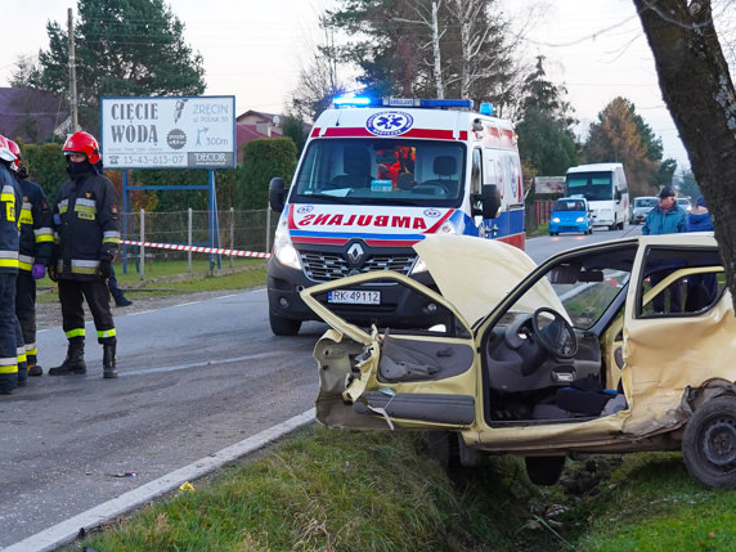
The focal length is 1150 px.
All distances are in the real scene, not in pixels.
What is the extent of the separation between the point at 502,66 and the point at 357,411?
4475cm

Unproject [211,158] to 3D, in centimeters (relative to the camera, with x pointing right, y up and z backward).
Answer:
(-383, 287, -2846)

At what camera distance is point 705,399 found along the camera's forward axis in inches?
265

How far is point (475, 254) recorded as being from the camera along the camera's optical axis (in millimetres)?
7762

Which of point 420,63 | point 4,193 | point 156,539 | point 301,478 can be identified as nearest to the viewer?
point 156,539

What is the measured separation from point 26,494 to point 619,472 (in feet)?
14.3

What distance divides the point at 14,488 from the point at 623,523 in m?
3.40

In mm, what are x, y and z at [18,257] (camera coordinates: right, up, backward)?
(-2910, 149, -9698)

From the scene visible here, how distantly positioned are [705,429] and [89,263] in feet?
18.8

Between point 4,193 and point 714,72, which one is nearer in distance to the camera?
point 714,72

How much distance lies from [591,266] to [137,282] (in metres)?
18.1

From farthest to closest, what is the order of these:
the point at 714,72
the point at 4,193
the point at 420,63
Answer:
the point at 420,63, the point at 4,193, the point at 714,72

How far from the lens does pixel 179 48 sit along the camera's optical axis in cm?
5906

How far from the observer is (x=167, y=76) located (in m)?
57.9

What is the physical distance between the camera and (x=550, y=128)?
73.1 meters

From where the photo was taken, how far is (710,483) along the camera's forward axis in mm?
6718

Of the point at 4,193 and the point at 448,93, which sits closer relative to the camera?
the point at 4,193

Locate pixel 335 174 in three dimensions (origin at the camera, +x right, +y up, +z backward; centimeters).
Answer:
(-37, 115, -1306)

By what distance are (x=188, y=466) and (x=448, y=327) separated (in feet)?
6.18

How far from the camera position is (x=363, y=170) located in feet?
42.7

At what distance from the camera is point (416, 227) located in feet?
39.9

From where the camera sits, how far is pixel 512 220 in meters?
15.6

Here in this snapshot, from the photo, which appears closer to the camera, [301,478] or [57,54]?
[301,478]
